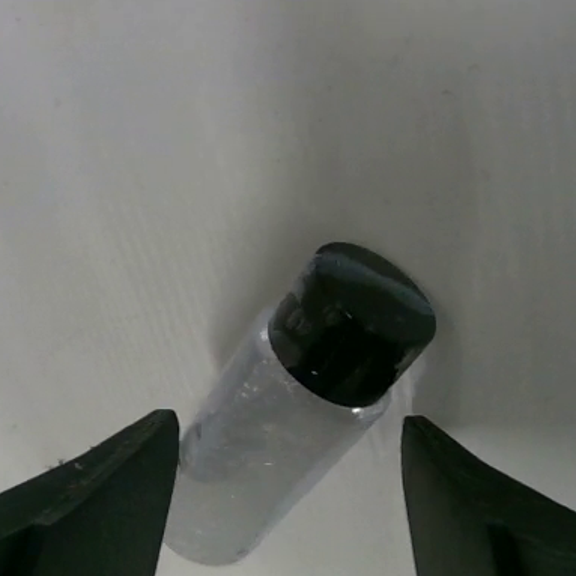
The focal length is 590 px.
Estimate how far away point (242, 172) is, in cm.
13.4
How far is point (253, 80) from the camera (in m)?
0.123
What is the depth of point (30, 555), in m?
0.074
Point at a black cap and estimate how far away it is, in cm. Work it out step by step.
Position in the image: (354, 321)
Opposite edges: (295, 287), (406, 366)
Span in the image = √((406 − 295)² + (366 − 287)²) = 136 px
Actual span ≈ 2.7 cm
Distance from the camera = focal length × actual span / span in the image = 590 × 2.7 / 136 = 11.7 cm
